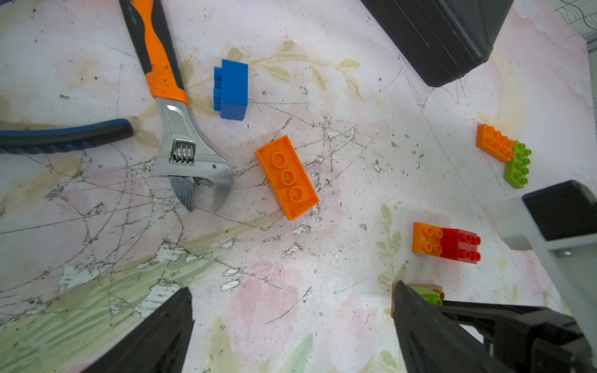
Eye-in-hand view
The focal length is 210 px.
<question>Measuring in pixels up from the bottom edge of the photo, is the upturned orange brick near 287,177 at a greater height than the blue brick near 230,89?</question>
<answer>no</answer>
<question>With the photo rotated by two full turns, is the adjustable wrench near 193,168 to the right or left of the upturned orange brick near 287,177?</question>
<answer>left</answer>
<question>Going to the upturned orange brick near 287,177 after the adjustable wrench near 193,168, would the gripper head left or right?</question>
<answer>right</answer>
